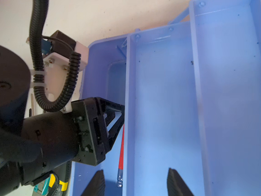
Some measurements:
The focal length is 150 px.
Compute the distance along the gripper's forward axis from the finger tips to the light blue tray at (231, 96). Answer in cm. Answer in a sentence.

In the pointing direction, the distance still to close between the jaws and the light blue tray at (231, 96) is 6.6 centimeters.

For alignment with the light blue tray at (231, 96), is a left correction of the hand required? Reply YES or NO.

NO

